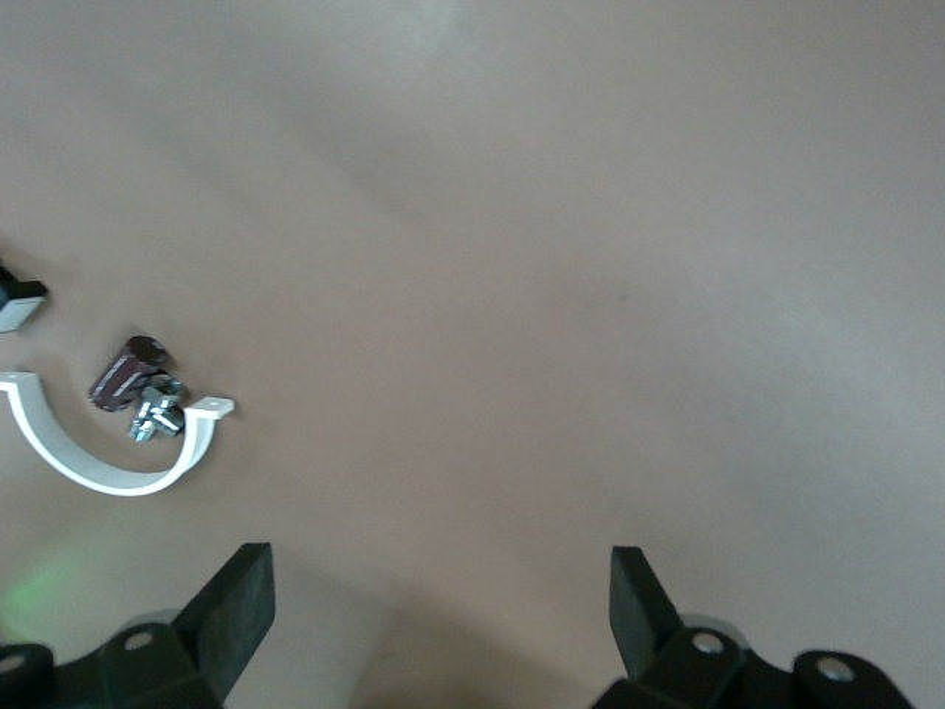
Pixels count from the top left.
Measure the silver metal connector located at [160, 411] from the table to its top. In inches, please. 0.7
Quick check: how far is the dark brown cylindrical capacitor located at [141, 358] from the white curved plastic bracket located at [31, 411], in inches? 5.0
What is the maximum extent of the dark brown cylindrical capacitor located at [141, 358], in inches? 2.6
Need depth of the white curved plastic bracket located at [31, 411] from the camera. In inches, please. 18.1
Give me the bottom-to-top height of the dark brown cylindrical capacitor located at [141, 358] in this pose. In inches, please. 1.1
